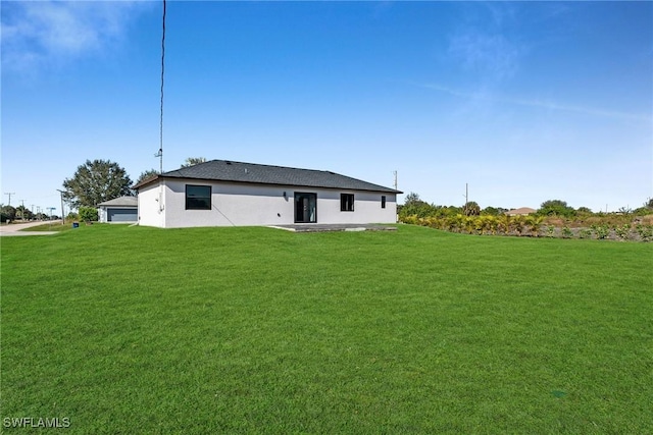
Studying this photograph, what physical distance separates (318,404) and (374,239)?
472 inches

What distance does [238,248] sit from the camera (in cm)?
1055

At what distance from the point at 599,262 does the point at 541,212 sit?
21670 millimetres

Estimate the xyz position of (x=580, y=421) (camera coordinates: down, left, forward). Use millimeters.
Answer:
(1467, -1823, 2316)

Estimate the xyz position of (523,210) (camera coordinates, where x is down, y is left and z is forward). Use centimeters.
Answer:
(-148, -4086, 6669)

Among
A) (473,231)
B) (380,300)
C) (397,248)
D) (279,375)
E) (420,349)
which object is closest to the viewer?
(279,375)

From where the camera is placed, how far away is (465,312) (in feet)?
15.1

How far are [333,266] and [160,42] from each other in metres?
10.7

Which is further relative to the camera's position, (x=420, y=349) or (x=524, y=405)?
(x=420, y=349)

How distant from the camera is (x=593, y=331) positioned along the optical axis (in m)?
3.94

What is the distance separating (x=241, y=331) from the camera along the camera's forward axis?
3.88 metres

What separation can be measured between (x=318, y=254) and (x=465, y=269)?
4.25 meters

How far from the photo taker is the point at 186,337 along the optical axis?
369cm

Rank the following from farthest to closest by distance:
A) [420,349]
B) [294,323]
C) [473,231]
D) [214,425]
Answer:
1. [473,231]
2. [294,323]
3. [420,349]
4. [214,425]

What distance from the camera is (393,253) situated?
10453mm

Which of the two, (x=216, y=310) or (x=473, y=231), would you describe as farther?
(x=473, y=231)

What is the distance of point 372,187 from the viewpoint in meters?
23.6

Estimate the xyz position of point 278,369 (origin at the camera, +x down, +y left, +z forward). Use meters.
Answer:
(1.41, 0.45, 2.99)

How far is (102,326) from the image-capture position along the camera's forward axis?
4000mm

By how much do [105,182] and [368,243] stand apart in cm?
7106

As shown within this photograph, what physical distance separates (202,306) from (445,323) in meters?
3.45

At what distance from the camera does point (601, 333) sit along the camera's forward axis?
3.88 metres

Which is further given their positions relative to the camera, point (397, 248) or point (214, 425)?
point (397, 248)
